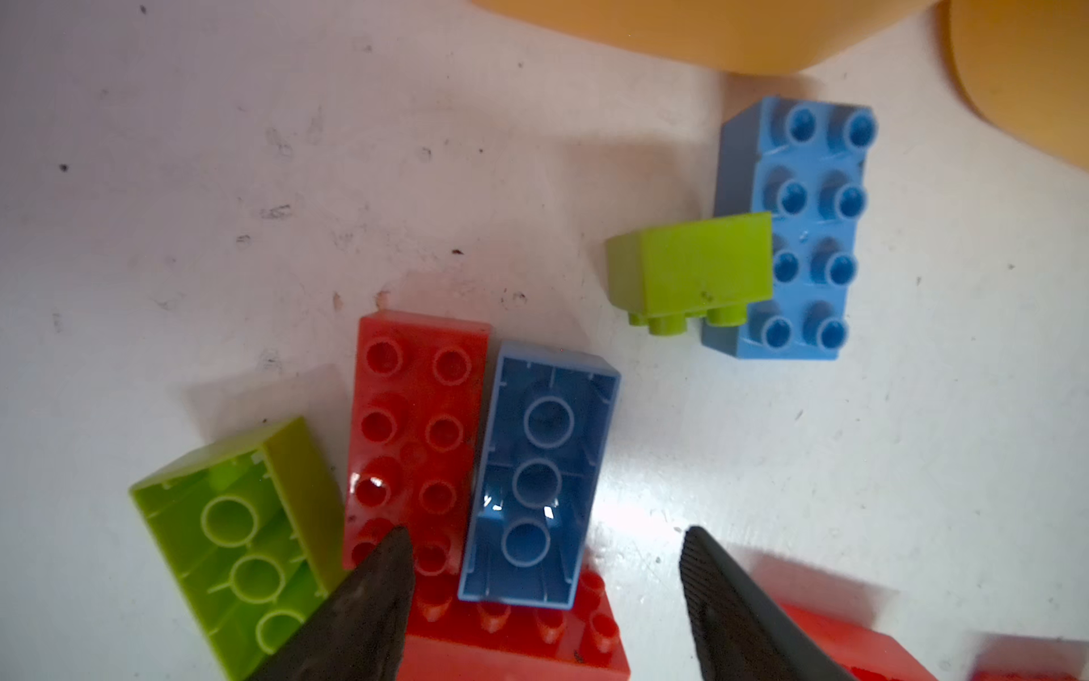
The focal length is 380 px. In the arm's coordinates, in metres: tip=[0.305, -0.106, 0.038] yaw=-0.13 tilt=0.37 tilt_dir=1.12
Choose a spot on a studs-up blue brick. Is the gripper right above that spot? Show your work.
Studs-up blue brick: at (792, 154)
Spot straight below the gripper: (539, 531)
Offset right in the image ≈ 0.066 m
Offset up in the image ≈ 0.094 m
Image right, in the arm's axes = (cos(yaw), sin(yaw)) = (cos(-0.13), sin(-0.13)) = (0.992, -0.130)
Image up, in the arm's axes = (-sin(yaw), cos(yaw)) = (0.130, 0.992)
Move = offset right × image right + offset up × image up = 0.066 × (0.992, -0.130) + 0.094 × (0.130, 0.992) = (0.078, 0.085) m
Goal = tip + move = (0.305, -0.106) + (0.078, 0.085) = (0.383, -0.021) m
Length of the move = √(0.078² + 0.085²) = 0.115 m
Lined up (within 0.02 m)? 0.115 ≥ 0.02, so no
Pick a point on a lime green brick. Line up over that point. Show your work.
Lime green brick: at (686, 270)
Spot straight below the gripper: (539, 531)
Offset right in the image ≈ 0.033 m
Offset up in the image ≈ 0.065 m
Image right, in the arm's axes = (cos(yaw), sin(yaw)) = (cos(-0.13), sin(-0.13)) = (0.992, -0.130)
Image up, in the arm's axes = (-sin(yaw), cos(yaw)) = (0.130, 0.992)
Move = offset right × image right + offset up × image up = 0.033 × (0.992, -0.130) + 0.065 × (0.130, 0.992) = (0.041, 0.060) m
Goal = tip + move = (0.305, -0.106) + (0.041, 0.060) = (0.346, -0.046) m
Length of the move = √(0.041² + 0.060²) = 0.073 m
Lined up already (within 0.02 m)? 0.073 ≥ 0.02, so no
